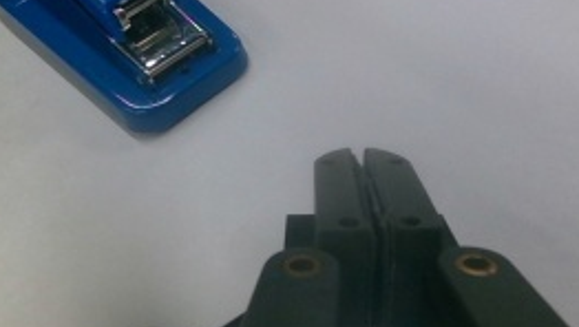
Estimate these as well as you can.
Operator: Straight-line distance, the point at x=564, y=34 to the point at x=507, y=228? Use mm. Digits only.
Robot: 84
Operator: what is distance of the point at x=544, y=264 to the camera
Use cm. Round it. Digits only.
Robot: 13
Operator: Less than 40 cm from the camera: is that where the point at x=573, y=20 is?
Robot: Yes
